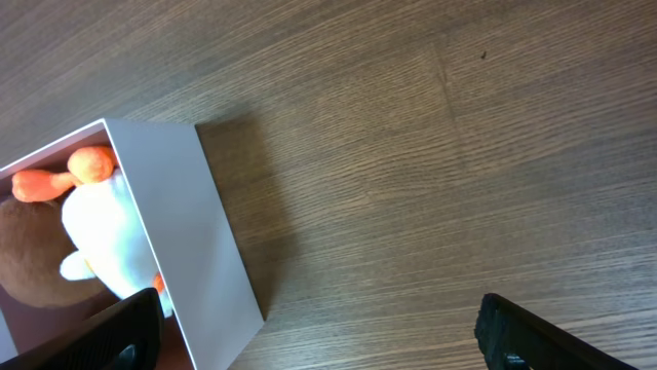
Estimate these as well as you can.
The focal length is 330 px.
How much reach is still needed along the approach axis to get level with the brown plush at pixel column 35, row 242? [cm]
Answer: Around 14.4 cm
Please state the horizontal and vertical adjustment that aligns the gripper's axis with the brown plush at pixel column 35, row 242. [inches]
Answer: Left 9.1 in and down 3.1 in
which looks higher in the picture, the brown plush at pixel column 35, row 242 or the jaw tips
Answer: The brown plush at pixel column 35, row 242
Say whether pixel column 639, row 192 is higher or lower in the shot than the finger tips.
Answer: Higher
